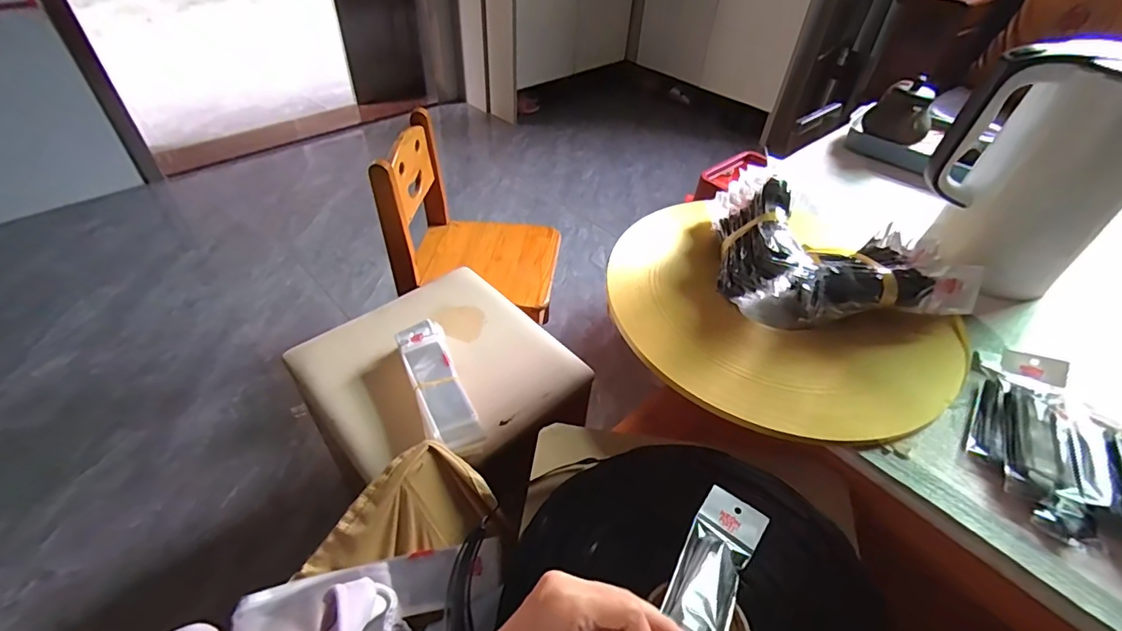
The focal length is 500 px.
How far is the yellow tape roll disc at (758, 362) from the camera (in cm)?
57.2
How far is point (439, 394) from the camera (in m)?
0.638
